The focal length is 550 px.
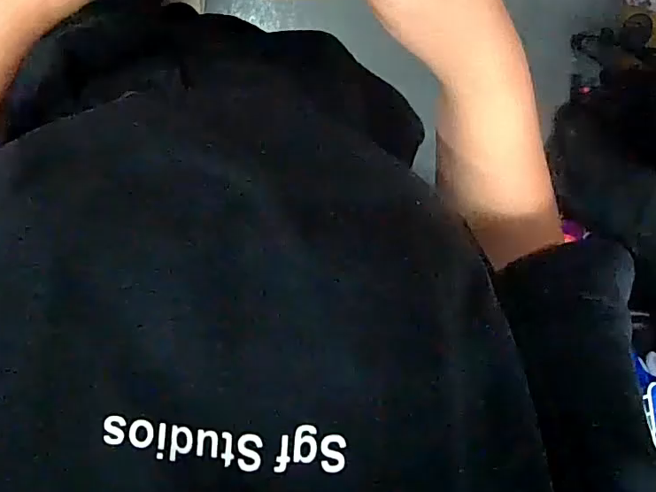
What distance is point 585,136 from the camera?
173.4 cm

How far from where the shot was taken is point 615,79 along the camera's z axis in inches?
64.82

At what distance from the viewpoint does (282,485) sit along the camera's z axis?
166 mm

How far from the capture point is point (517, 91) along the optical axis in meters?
0.252
